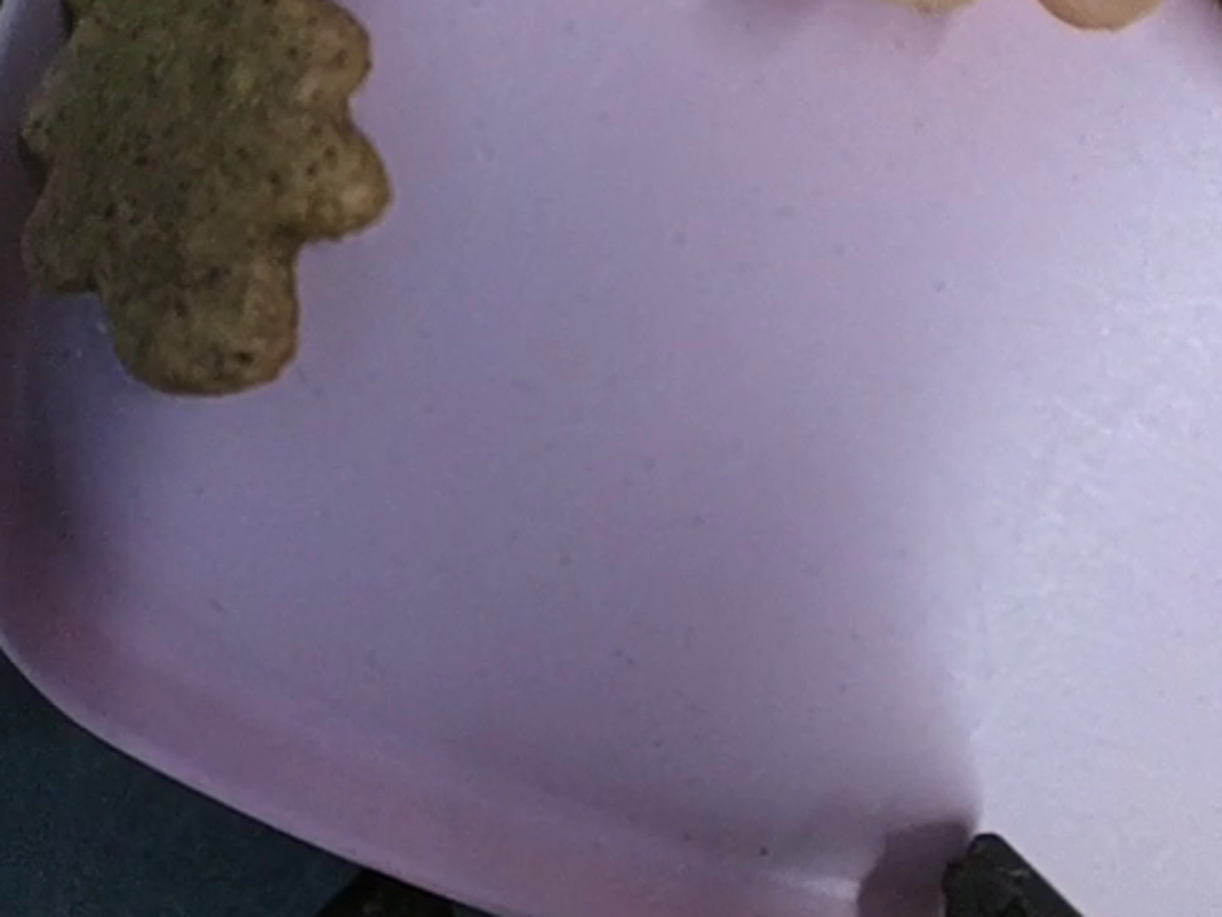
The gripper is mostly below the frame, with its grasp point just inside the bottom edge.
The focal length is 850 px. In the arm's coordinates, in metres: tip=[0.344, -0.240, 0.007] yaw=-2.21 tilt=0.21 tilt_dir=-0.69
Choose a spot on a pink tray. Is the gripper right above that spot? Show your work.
Pink tray: at (777, 482)
Going straight down, the gripper lands at: (699, 886)
Gap right in the image ≈ 0.007 m
Gap up in the image ≈ 0.051 m
Image right, in the arm's axes = (cos(yaw), sin(yaw)) = (cos(-2.21), sin(-2.21)) = (-0.597, -0.803)
Image up, in the arm's axes = (-sin(yaw), cos(yaw)) = (0.803, -0.597)
Move = gap right × image right + gap up × image up = 0.007 × (-0.597, -0.803) + 0.051 × (0.803, -0.597) = (0.037, -0.036) m
Target = tip + move = (0.344, -0.240) + (0.037, -0.036) = (0.381, -0.276) m
Distance to move = √(0.037² + (-0.036)²) = 0.052 m
Lined up (within 0.02 m)? 0.052 ≥ 0.02, so no
